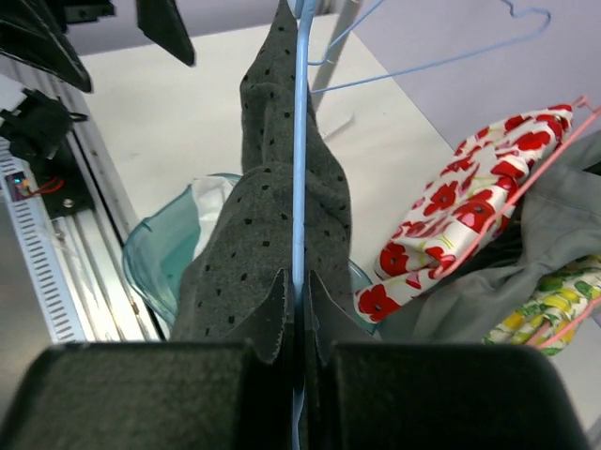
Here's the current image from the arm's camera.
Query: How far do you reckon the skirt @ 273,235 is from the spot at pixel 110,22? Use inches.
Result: around 33.1 inches
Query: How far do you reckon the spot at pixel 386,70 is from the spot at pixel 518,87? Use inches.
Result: around 14.1 inches
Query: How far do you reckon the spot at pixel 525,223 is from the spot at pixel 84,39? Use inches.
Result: around 35.8 inches
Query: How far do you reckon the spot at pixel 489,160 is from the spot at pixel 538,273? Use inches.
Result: around 7.2 inches
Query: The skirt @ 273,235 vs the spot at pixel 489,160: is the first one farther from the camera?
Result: no
